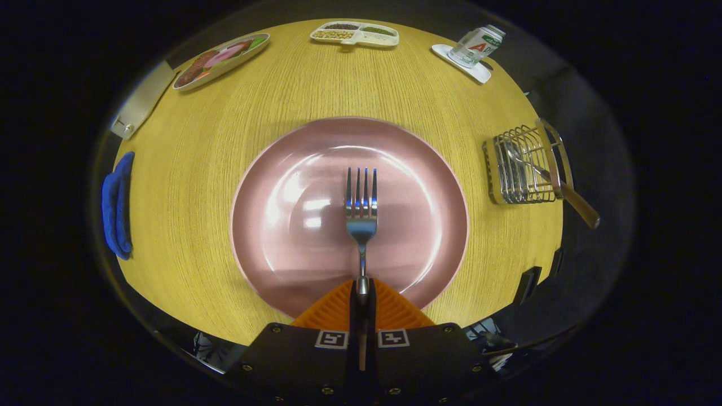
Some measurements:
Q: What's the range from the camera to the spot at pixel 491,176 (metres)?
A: 0.201 metres
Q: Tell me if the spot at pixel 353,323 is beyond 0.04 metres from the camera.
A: yep
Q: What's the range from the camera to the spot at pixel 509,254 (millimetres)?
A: 207 millimetres
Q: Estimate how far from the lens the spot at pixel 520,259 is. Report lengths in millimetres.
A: 215 millimetres
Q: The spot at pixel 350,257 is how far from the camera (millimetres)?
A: 153 millimetres
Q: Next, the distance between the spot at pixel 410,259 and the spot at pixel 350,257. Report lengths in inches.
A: 2.2 inches
